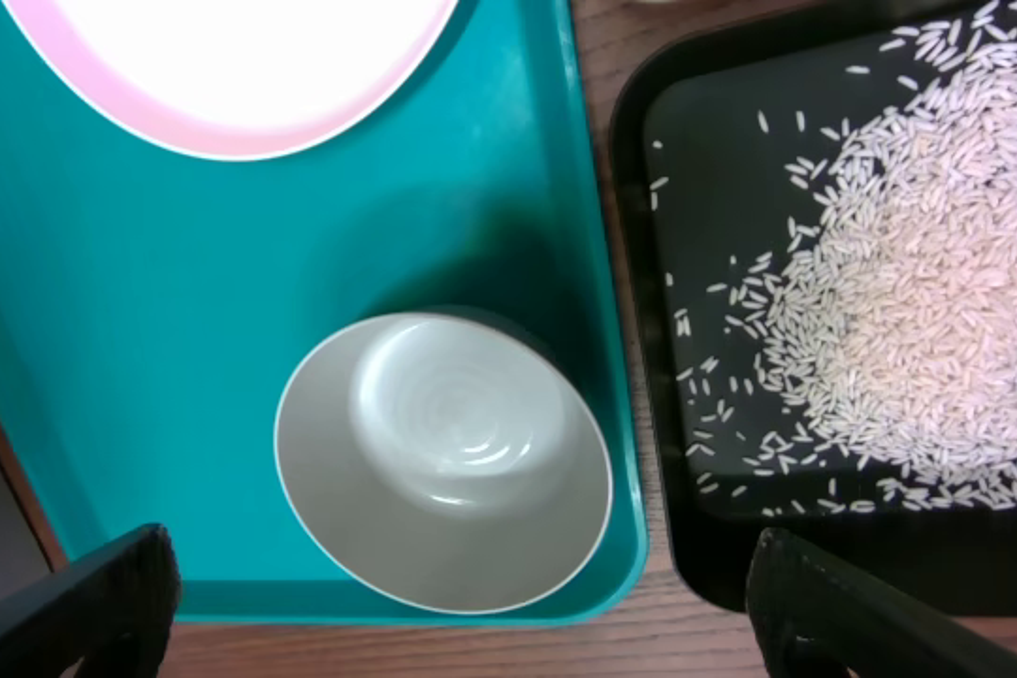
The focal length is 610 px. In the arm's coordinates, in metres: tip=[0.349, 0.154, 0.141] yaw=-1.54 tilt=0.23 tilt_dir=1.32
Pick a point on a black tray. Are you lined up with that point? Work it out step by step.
Black tray: pixel (974, 558)
Going straight down, the gripper lands at: (547, 295)
Offset right in the picture ≈ 0.161 m
Offset up in the picture ≈ -0.087 m
Picture right, in the arm's axes = (cos(yaw), sin(yaw)) = (cos(-1.54), sin(-1.54)) = (0.031, -1.000)
Picture up, in the arm's axes = (-sin(yaw), cos(yaw)) = (1.000, 0.031)
Move = offset right × picture right + offset up × picture up = 0.161 × (0.031, -1.000) + (-0.087) × (1.000, 0.031) = (-0.082, -0.164) m
New position = tip + move = (0.349, 0.154) + (-0.082, -0.164) = (0.267, -0.010) m
Length of the move = √((-0.082)² + (-0.164)²) = 0.183 m
Lined up (within 0.02 m)? 0.183 ≥ 0.02, so no
